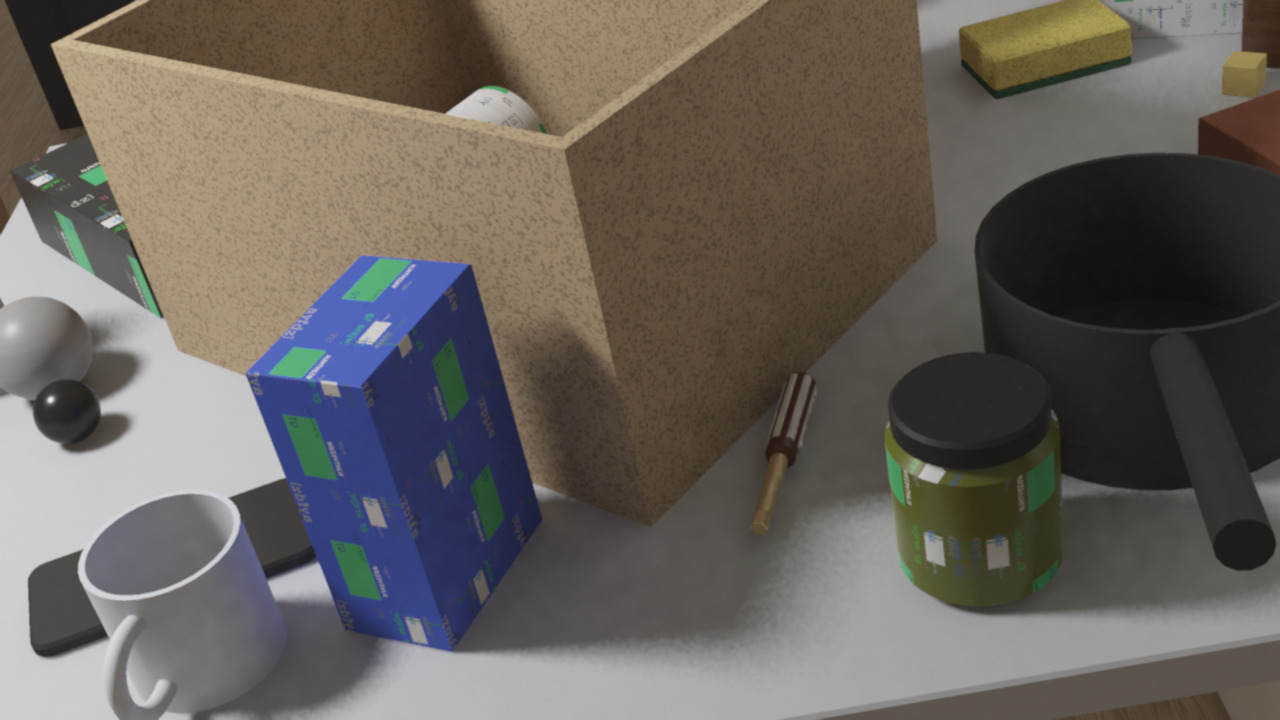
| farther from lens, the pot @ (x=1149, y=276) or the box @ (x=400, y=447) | The pot |
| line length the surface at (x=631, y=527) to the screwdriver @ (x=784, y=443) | 9 cm |
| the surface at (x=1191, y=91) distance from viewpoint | 110 cm |
